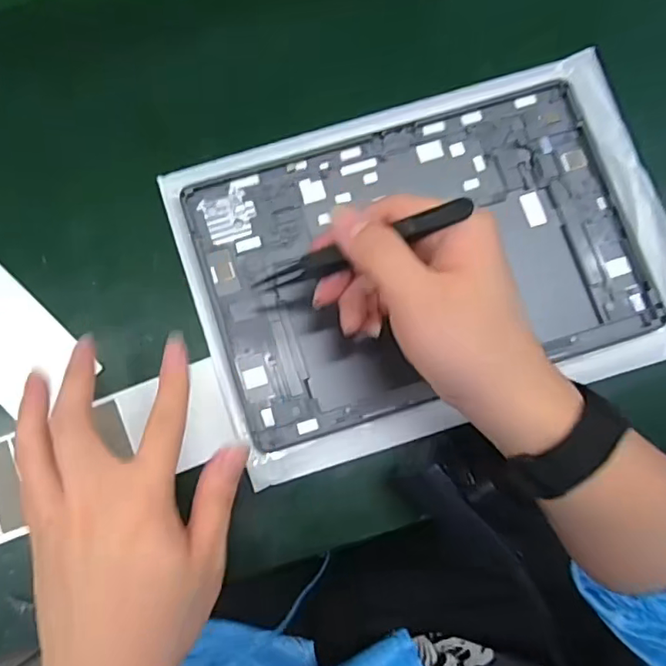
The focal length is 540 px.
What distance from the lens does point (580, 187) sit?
1.204ft

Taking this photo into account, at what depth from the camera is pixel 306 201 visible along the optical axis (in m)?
0.342

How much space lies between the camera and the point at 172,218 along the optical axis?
12.85 inches

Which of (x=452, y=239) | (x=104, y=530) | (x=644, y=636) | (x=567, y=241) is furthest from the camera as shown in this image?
(x=567, y=241)

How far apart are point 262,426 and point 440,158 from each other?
0.202 metres

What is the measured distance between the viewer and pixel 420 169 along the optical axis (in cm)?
35.8

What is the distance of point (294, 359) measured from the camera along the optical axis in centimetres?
32.1

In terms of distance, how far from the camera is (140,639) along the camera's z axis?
207mm

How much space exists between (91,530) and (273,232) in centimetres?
19.7

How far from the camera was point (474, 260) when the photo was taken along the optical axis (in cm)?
24.4

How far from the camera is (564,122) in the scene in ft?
1.226

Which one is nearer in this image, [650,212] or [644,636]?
[644,636]

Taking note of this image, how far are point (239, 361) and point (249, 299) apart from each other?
0.124ft

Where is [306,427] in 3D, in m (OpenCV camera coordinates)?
(-0.018, 0.056, 0.313)

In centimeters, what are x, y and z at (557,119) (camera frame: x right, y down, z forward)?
(13.7, -13.3, 37.4)

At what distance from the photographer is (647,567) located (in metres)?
0.271

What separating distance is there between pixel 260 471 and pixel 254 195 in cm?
16.7

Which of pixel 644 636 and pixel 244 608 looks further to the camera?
pixel 244 608

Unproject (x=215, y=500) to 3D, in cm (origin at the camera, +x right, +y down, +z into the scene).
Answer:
(-5.7, 8.0, 24.5)

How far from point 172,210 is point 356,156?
0.394 ft

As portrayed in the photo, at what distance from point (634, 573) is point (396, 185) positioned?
247 mm

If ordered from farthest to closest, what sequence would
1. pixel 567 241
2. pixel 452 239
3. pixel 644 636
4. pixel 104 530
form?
1. pixel 567 241
2. pixel 644 636
3. pixel 452 239
4. pixel 104 530

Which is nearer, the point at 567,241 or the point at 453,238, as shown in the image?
the point at 453,238
